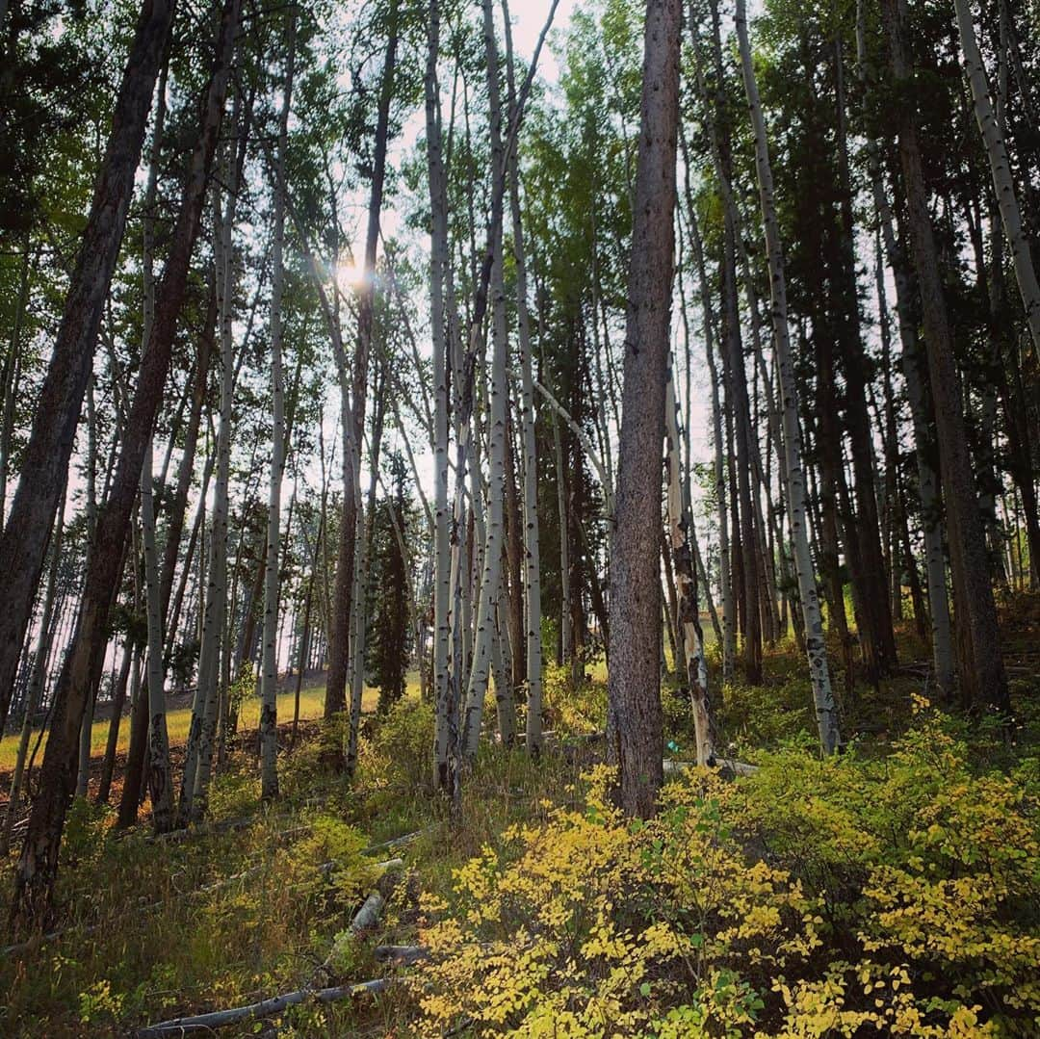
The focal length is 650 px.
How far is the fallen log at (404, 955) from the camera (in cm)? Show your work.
Edges: (373, 953), (427, 956)
True span ≈ 32.8 cm
Span in the image = √((427 - 373)² + (956 - 953)²) = 54 px
Distance from the camera = focal length · true span / span in the image = 650 · 32.8 / 54 = 394.8 cm
